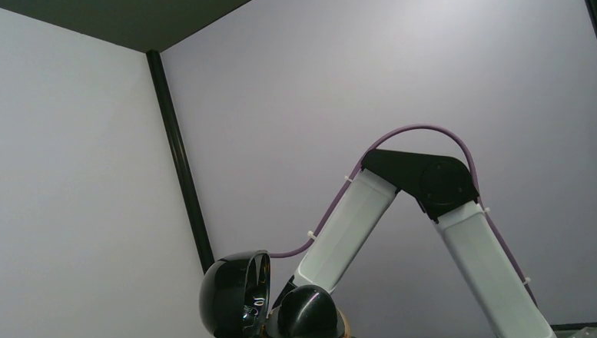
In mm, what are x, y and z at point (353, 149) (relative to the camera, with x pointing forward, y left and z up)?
(802, -131, 47)

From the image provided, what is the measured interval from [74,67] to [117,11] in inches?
6.96

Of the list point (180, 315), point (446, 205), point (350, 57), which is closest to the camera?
point (446, 205)

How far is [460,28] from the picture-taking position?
0.690 meters

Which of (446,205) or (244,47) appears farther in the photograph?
(244,47)

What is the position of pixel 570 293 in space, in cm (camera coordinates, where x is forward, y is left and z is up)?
(63.5, -53.2, -24.3)

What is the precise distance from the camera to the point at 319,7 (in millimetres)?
822

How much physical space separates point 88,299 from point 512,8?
102.7cm

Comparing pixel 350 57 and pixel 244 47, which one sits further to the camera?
pixel 244 47

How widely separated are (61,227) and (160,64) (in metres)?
0.568

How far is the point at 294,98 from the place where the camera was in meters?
0.860

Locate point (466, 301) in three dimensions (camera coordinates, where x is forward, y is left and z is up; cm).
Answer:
(71.1, -36.5, -28.8)

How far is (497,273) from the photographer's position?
1.218 ft

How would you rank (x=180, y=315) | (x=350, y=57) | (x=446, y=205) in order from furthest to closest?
(x=180, y=315), (x=350, y=57), (x=446, y=205)

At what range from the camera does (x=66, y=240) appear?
2.201 ft

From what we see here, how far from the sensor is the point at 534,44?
0.637 metres

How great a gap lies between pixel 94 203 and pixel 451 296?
0.818 meters

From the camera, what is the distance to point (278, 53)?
874 mm

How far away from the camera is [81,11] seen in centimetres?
79.7

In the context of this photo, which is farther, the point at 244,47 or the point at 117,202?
the point at 244,47

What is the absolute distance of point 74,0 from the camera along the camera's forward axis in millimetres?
765

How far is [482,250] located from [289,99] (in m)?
0.611

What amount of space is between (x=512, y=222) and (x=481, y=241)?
38.0 cm
